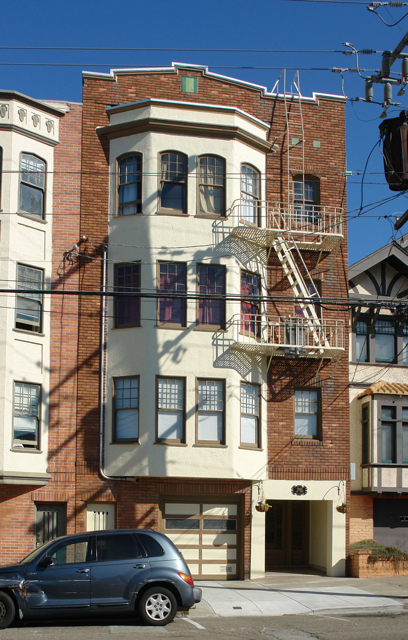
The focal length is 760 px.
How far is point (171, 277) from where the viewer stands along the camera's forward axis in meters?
20.9

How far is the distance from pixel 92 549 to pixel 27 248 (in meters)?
10.00

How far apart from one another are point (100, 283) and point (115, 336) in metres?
1.59

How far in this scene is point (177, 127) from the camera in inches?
841

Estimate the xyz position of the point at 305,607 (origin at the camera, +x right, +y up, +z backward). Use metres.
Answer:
(2.10, -5.95, -15.70)

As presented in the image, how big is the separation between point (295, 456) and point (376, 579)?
3.86 metres

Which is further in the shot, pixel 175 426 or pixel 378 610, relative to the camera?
pixel 175 426

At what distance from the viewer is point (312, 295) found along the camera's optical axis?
22.4m

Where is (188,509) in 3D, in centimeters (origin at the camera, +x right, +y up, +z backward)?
(-42, -514, -2062)

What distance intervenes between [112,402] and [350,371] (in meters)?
7.33

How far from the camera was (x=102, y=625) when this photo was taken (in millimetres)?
12922

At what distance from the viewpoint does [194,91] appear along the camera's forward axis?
73.7ft

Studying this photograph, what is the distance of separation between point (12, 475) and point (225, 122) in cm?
1128

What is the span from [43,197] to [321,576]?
43.1ft

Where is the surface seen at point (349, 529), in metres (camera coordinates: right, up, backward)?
(4.24, -6.08, -22.06)

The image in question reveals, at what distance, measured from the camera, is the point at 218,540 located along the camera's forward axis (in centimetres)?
2061

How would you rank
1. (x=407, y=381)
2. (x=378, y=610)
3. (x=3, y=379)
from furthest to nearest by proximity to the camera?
(x=407, y=381) > (x=3, y=379) > (x=378, y=610)

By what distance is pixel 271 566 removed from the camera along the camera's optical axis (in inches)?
893

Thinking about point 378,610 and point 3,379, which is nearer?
point 378,610

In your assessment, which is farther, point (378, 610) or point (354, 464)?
point (354, 464)

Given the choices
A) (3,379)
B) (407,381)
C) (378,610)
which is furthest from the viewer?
(407,381)

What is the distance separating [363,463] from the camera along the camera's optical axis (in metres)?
22.4

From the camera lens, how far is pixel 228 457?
65.7 ft
